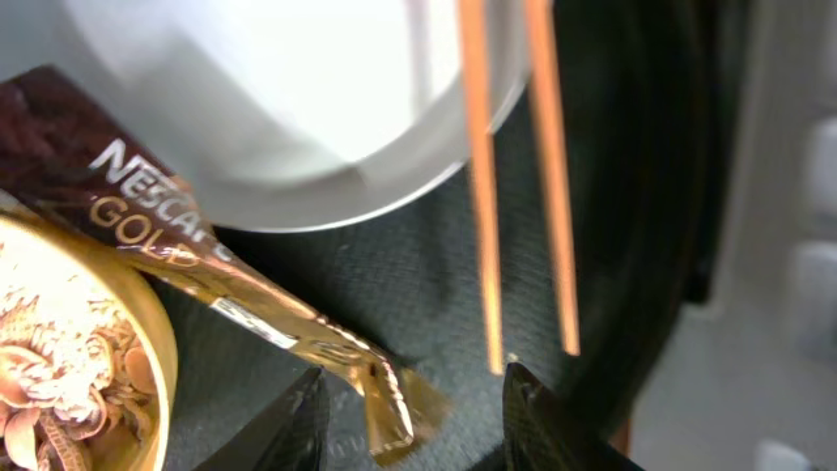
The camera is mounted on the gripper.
Query: The gold-brown wrapper, left or right of the fingertips, and how much? No need to be exact. Don't use digits.
Result: left: nine centimetres
Query: The gold-brown wrapper: still ahead of the fingertips after they advance 1.6 centimetres in the direction they face?
Result: yes
